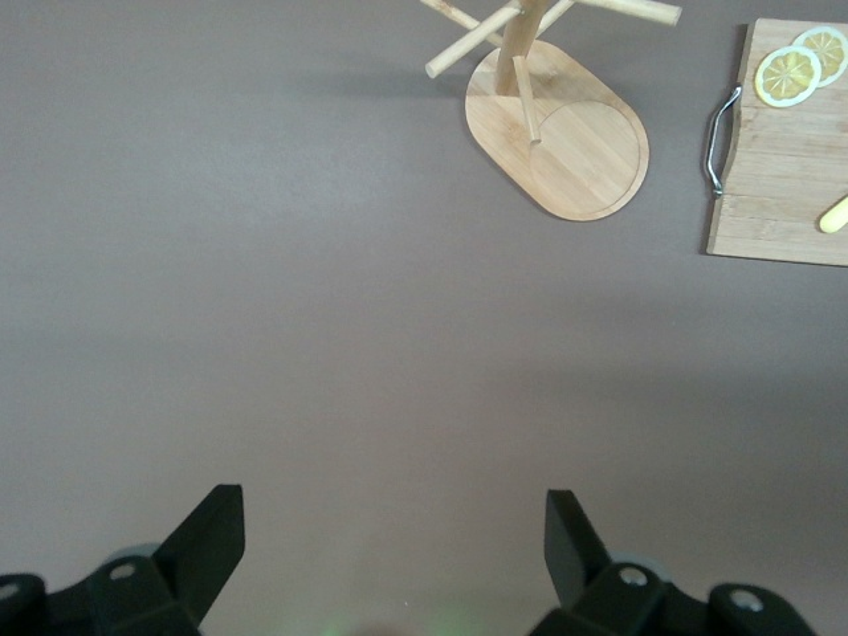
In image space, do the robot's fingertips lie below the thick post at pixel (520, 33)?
Yep
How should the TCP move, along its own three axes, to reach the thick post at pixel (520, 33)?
Right by 0.079 metres / up by 0.261 metres / forward by 0.245 metres
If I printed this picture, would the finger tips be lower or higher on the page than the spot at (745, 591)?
Higher
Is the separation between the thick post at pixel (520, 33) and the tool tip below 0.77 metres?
Yep
